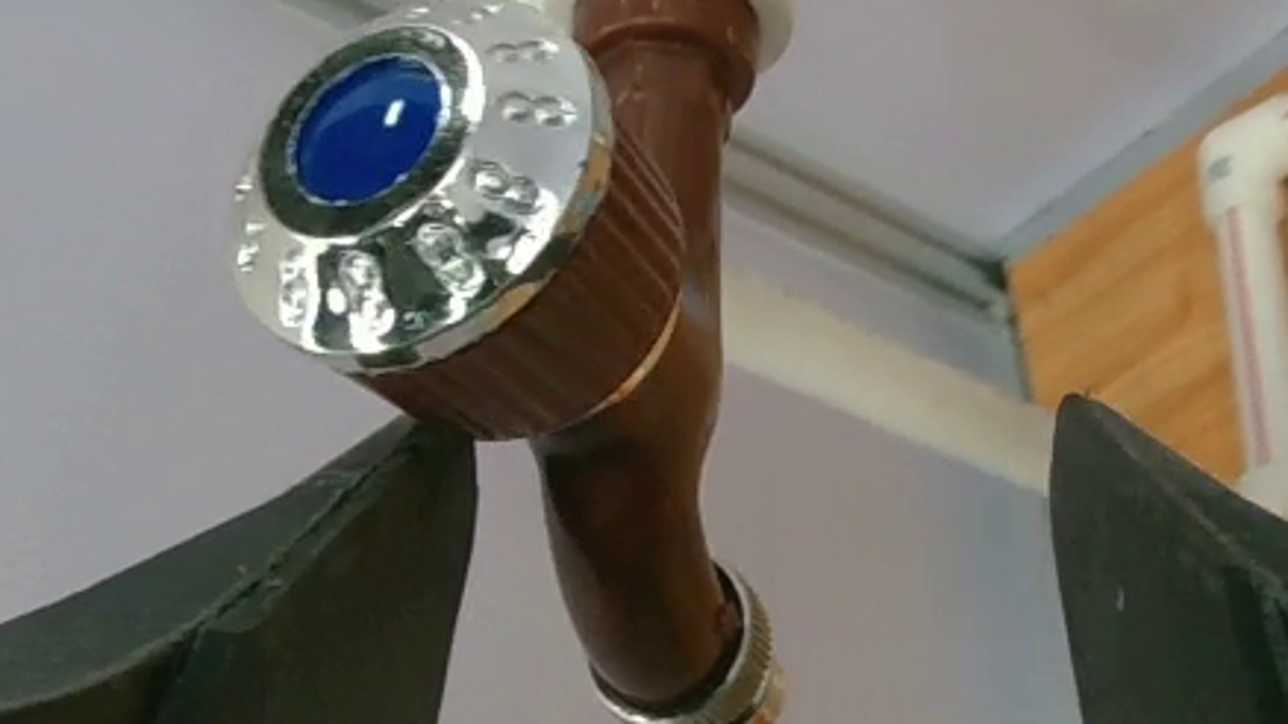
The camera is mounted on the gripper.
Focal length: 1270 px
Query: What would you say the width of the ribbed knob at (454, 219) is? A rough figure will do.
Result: Roughly 4 cm.
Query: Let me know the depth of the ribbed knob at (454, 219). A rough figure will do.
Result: It's 11 cm away.
